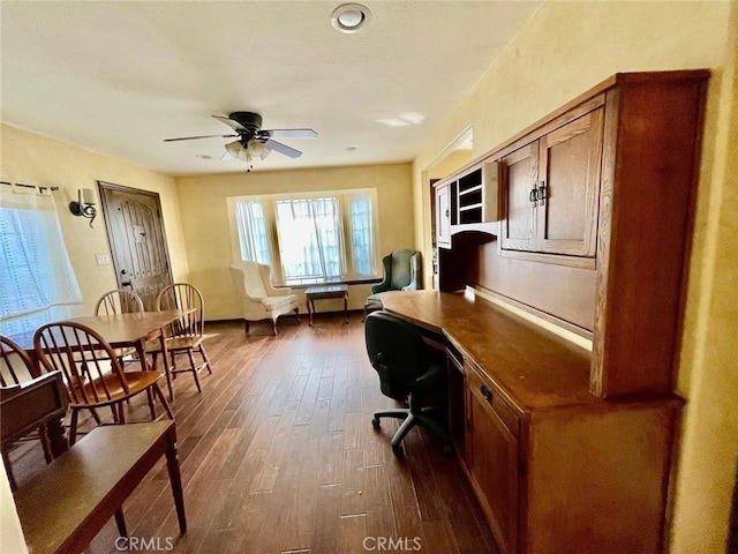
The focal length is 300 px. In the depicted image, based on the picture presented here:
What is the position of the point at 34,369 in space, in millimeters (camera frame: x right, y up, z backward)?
(-1943, -538, -1752)

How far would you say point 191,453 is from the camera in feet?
6.72

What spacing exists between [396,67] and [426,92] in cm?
49

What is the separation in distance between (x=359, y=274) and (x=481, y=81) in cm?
351

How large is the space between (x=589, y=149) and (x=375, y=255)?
4.20 m

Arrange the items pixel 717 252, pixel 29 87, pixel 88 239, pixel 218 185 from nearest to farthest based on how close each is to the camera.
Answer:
pixel 717 252, pixel 29 87, pixel 88 239, pixel 218 185

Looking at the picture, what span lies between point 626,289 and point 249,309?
4.39 m

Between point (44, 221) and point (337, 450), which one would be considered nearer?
point (337, 450)

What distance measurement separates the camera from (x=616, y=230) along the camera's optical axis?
0.87 m

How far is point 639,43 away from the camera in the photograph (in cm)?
99

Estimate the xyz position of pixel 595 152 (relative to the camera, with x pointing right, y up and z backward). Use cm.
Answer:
(69, 38, -92)

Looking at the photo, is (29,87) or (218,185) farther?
(218,185)

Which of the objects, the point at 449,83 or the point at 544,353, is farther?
the point at 449,83

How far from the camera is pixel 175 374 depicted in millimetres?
3232

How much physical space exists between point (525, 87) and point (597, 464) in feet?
5.72

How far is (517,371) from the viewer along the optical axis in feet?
3.93

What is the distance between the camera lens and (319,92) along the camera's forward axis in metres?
2.20

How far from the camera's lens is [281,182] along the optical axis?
191 inches

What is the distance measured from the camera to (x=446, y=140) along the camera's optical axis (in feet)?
9.66

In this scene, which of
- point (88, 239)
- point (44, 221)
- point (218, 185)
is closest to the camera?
point (44, 221)

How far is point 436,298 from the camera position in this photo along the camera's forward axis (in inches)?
102

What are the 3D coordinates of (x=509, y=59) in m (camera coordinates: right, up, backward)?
(0.81, 1.25, -1.74)

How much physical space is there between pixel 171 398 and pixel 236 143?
7.61ft
